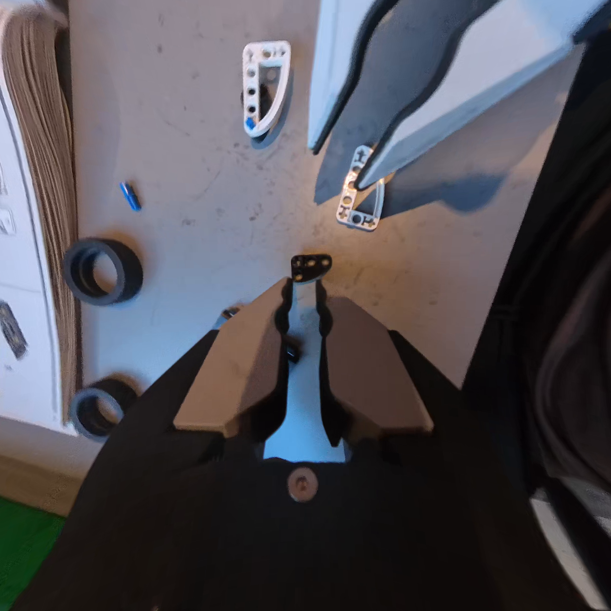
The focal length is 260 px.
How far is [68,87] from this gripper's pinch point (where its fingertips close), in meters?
0.181

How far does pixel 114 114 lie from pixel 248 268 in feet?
0.390

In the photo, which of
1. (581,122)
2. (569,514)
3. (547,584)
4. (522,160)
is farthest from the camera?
(569,514)

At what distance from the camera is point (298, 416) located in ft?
0.566

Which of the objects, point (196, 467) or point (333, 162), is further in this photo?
point (333, 162)

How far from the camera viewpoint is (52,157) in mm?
147

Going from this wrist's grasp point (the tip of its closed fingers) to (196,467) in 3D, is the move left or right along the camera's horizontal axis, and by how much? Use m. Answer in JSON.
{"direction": "left", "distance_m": 0.023}

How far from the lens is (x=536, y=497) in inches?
35.74

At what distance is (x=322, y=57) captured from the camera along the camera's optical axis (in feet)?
0.267

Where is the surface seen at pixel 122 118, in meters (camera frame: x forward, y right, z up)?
(0.151, -0.108, 0.110)

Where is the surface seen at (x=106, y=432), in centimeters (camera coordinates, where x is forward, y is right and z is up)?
(18.1, -14.1, -9.0)

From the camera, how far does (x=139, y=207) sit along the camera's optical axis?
15.8 cm

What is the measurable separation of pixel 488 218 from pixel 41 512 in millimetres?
392

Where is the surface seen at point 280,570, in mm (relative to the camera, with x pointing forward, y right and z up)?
(40, -4, -41)

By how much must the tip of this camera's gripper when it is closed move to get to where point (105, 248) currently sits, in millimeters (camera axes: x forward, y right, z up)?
(0, -119, 19)

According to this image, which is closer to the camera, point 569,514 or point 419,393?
point 419,393

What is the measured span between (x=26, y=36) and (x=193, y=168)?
0.093m

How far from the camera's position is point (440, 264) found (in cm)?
14.5

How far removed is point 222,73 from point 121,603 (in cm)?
20.0

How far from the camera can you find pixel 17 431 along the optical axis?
204mm

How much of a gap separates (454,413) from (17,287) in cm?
24.4

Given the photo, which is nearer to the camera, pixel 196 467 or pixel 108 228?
pixel 196 467

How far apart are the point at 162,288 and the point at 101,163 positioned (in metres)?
0.083

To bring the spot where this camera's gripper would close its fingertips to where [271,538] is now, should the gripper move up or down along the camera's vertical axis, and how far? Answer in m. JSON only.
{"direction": "down", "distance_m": 0.054}

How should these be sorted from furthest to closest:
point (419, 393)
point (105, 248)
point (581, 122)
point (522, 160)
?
point (581, 122) → point (105, 248) → point (522, 160) → point (419, 393)

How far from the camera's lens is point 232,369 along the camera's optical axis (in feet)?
0.259

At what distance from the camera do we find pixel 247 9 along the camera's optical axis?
0.438 ft
